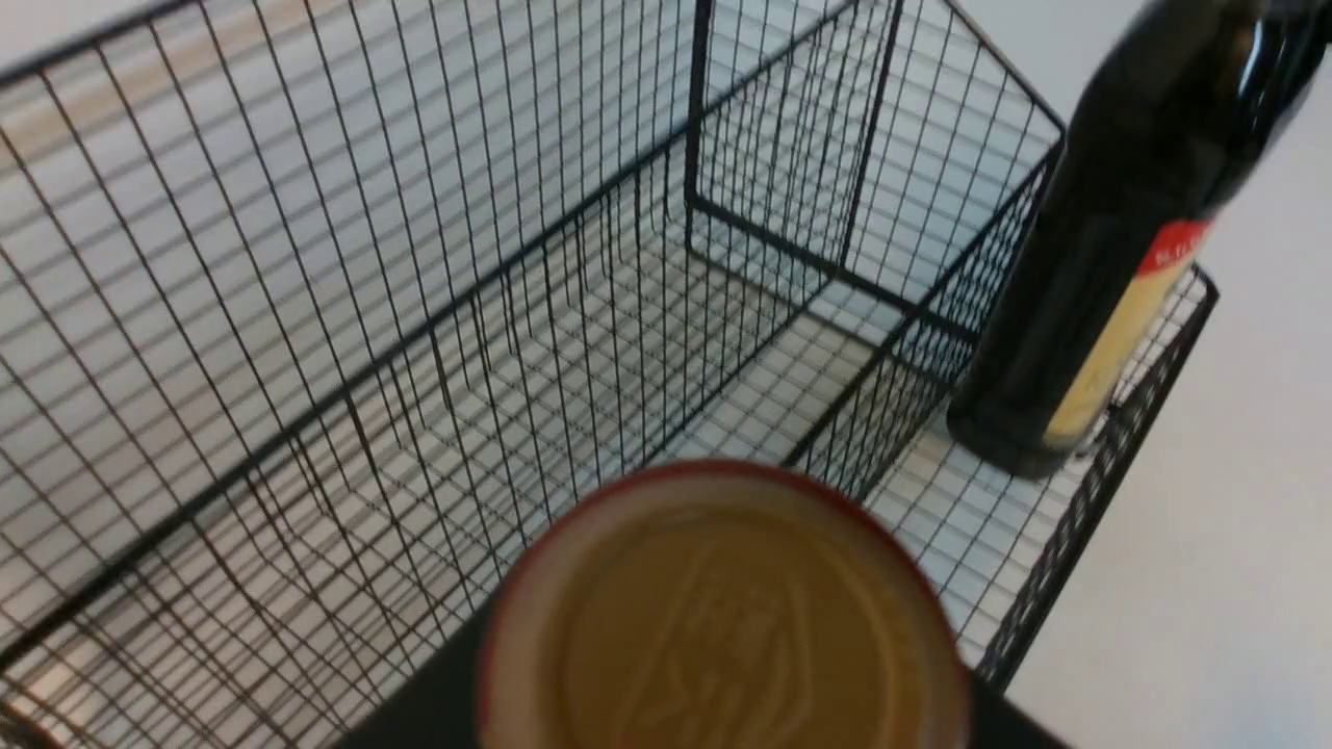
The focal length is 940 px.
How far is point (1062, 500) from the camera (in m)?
0.450
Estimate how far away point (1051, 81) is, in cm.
70.7
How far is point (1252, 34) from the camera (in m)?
0.238
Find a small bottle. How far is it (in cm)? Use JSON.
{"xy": [1190, 102], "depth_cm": 24.8}
